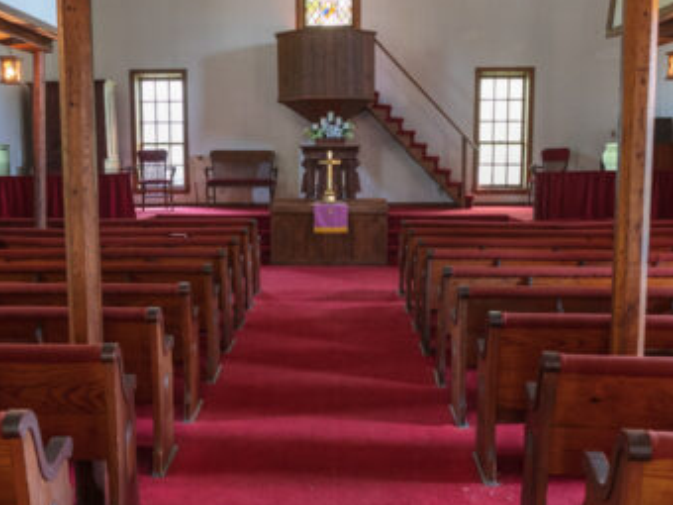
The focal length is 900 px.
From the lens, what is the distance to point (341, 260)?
9.86 m

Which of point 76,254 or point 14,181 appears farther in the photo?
point 14,181

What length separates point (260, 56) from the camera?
14417 mm

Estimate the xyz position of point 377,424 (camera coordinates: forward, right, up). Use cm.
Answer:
(438, 20, -84)

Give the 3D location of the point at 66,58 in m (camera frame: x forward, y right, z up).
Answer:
(3.18, -0.96, 0.68)

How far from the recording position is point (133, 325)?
365cm

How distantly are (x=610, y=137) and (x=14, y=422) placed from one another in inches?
540

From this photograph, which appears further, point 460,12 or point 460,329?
point 460,12

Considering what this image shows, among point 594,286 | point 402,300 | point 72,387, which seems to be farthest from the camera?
point 402,300

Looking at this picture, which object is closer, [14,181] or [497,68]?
[14,181]

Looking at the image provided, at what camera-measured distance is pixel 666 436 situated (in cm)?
202

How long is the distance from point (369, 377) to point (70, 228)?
2.46 m

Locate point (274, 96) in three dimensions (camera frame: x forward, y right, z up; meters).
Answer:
(14.51, -1.00, 2.49)

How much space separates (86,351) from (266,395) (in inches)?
83.4

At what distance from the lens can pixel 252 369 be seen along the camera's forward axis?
17.8ft

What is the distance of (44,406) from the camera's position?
9.54ft

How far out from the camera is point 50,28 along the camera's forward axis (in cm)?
1134

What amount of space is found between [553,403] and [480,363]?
33.9 inches

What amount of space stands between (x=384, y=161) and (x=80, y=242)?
37.7 feet

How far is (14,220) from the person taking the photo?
9.61m

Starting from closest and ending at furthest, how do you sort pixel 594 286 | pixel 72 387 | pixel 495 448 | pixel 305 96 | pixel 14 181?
pixel 72 387
pixel 495 448
pixel 594 286
pixel 14 181
pixel 305 96

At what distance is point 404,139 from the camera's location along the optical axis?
1424 centimetres

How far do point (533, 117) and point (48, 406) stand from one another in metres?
12.6
